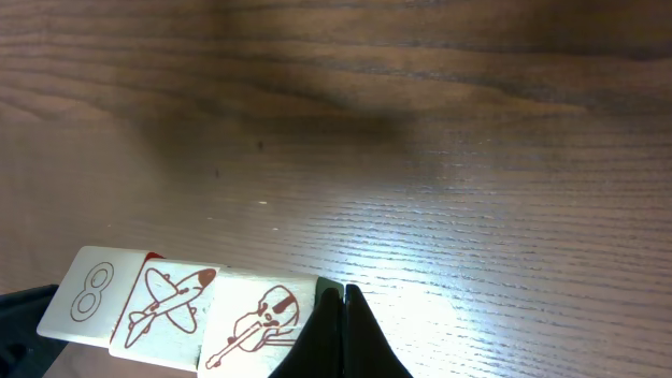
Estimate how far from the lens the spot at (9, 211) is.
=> 326 mm.
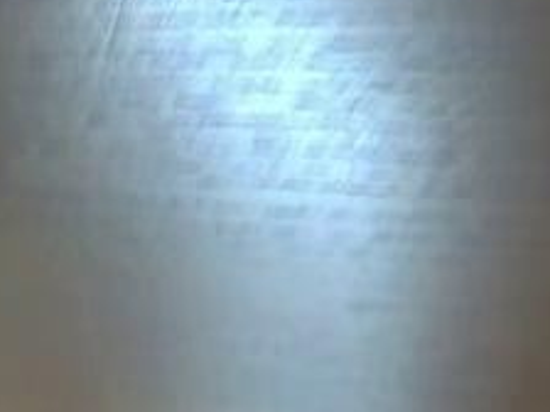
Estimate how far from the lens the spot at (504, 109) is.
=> 135 mm.
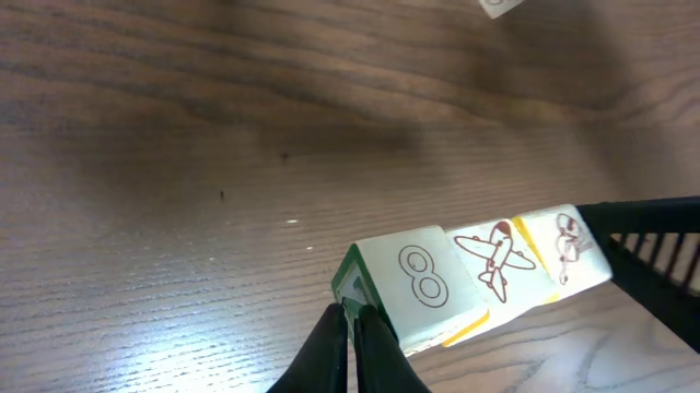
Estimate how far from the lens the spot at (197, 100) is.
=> 176 mm.
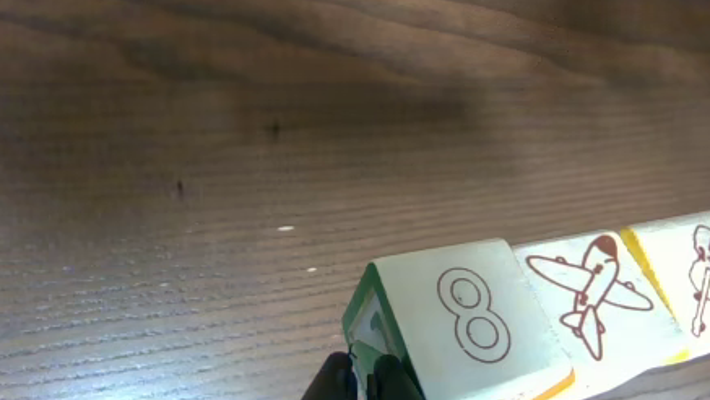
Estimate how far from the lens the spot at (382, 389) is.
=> 78 mm.
